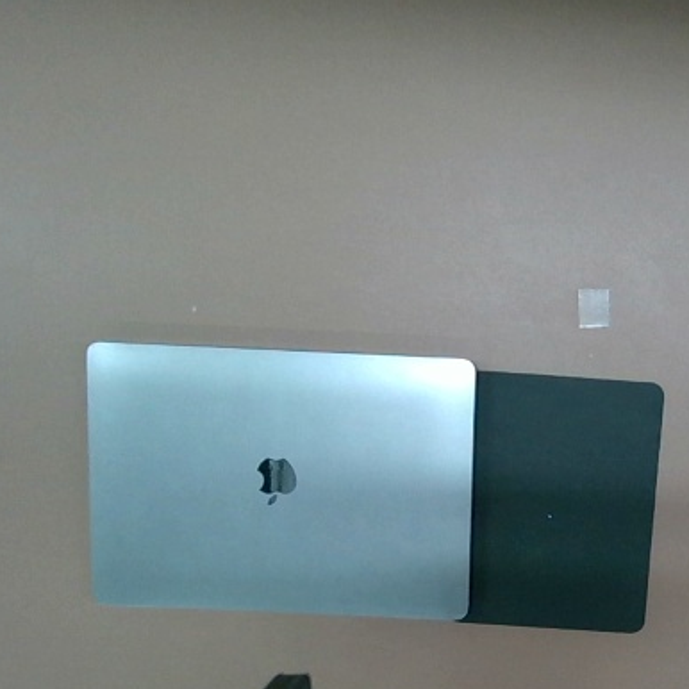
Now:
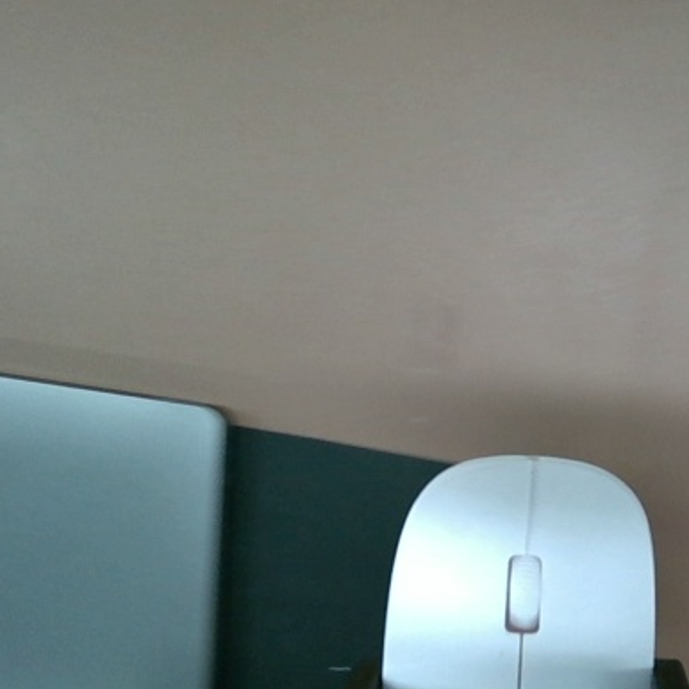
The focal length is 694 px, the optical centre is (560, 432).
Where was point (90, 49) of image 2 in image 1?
[382, 156]
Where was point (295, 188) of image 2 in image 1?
[508, 227]
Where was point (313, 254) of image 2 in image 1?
[520, 264]
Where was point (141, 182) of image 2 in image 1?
[413, 230]
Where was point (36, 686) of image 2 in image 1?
[356, 548]
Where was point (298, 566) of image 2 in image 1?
[519, 453]
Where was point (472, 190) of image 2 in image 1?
[612, 221]
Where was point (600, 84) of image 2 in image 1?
[680, 160]
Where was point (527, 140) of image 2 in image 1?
[641, 192]
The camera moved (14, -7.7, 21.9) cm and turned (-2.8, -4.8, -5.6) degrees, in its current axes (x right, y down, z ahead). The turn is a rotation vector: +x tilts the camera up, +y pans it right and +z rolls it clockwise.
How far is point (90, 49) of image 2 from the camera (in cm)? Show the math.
Same point in image 1: (382, 156)
Lens distortion: small
Corrected for the turn = (382, 156) rotated by (2.8, 4.8, 5.6) degrees = (469, 107)
Shift in x = 469 - 90 = 379 px
Pixels from centre = 469 - 560 = -91 px
Depth = (focal length * move right - pixels from centre * move ahead) / shift = (694 * 14 - (-91) * 21.9) / 379 = (9716 - (-1992.9)) / 379 = 11708.9 / 379 = 30.9 cm
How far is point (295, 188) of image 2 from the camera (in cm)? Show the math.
Same point in image 1: (508, 227)
Lens distortion: small
Corrected for the turn = (508, 227) rotated by (2.8, 4.8, 5.6) degrees = (588, 189)
Shift in x = 588 - 295 = 293 px
Pixels from centre = 588 - 560 = 28 px
Depth = (focal length * move right - pixels from centre * move ahead) / shift = (694 * 14 - 28 * 21.9) / 293 = (9716 - 613.2) / 293 = 9102.8 / 293 = 31.1 cm
